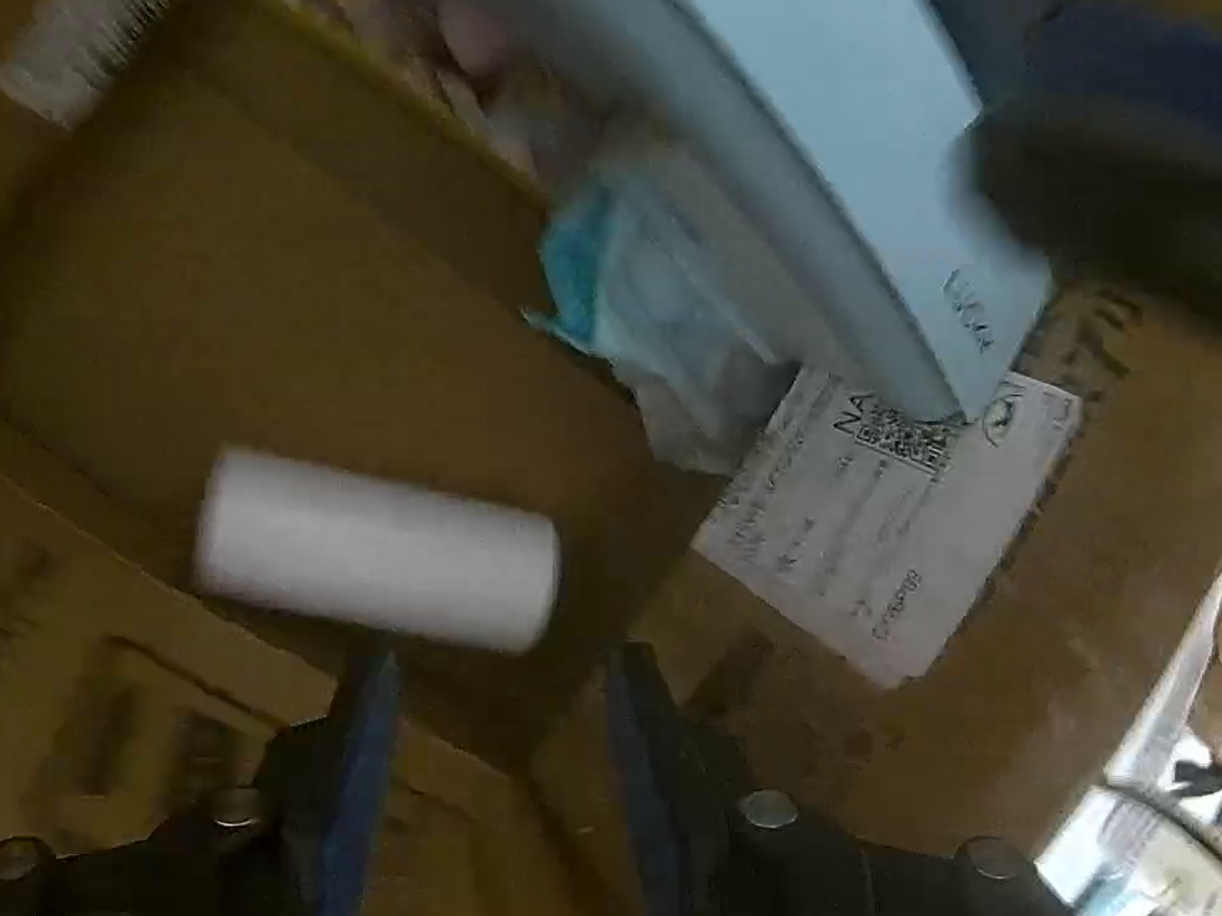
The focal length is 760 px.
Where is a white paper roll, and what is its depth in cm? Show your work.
Pixel: (381, 548)
Opposite edges: (363, 627), (394, 482)
Size in pixels = sqrt((394 - 363)**2 + (627 - 482)**2) = 148 px
True size ~ 4.4 cm
Distance = focal length * true size / size in pixels = 760 * 4.4 / 148 = 22.6 cm
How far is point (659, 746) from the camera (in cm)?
9.2
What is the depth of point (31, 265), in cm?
18.8
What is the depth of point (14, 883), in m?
0.062
